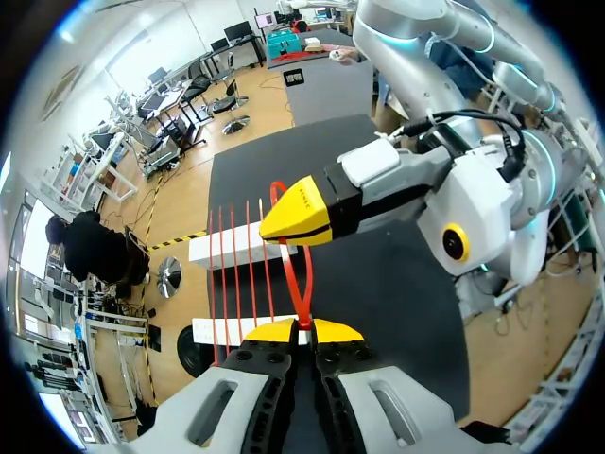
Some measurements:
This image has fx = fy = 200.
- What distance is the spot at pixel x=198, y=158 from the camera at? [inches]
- That's 80.2 in.
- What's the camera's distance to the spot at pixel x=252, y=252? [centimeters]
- 46.3 cm from the camera.
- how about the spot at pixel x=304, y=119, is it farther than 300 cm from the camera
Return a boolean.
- False
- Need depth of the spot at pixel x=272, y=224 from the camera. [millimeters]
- Close to 126 mm.
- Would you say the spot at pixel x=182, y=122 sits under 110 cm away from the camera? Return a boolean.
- False
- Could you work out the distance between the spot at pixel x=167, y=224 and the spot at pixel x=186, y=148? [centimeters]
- 114.0 cm or so.
